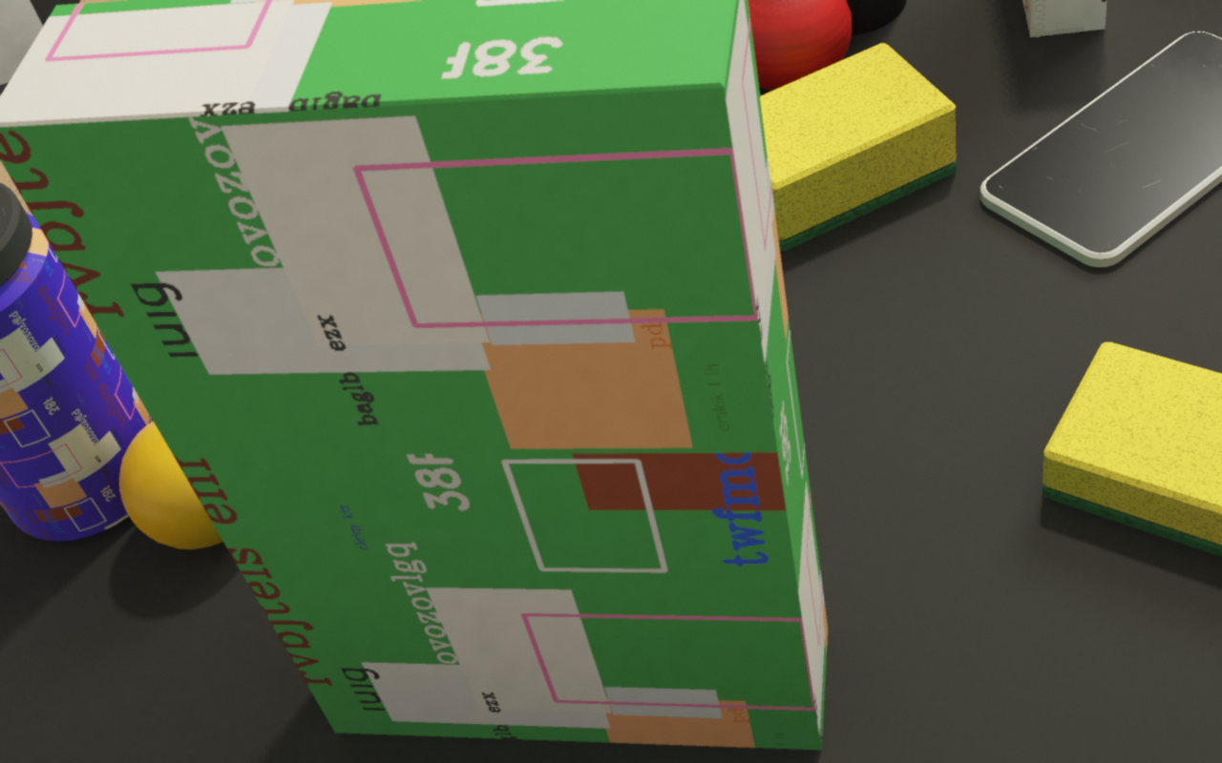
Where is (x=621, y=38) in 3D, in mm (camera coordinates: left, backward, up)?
(-2, -359, 78)

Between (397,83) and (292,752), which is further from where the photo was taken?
(292,752)

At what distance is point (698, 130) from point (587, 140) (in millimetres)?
26

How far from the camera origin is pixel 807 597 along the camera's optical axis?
0.51m

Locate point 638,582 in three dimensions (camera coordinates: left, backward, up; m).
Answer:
(-0.008, -0.488, -0.062)

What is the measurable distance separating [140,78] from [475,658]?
0.775 feet

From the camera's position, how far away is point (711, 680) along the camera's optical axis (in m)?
0.53

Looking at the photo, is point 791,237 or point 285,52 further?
point 791,237

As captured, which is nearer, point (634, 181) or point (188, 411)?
point (634, 181)

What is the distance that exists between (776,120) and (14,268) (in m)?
0.34

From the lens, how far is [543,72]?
35.5 centimetres

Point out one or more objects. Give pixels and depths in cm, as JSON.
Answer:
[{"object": "sponge", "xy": [853, 141], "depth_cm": 70.3}, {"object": "phone", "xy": [1122, 158], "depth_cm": 71.3}]

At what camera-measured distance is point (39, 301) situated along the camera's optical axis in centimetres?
59.7

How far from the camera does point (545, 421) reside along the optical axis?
0.43 meters

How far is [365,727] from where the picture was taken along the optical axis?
58.2 centimetres

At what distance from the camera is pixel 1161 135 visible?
28.30 inches

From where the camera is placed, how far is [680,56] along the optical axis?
351 millimetres

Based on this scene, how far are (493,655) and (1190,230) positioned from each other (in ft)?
1.20
